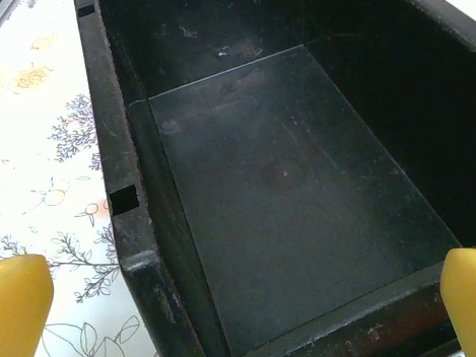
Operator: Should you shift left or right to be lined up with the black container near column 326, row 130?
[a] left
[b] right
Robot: b
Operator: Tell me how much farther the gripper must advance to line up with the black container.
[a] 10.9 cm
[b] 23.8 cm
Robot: a
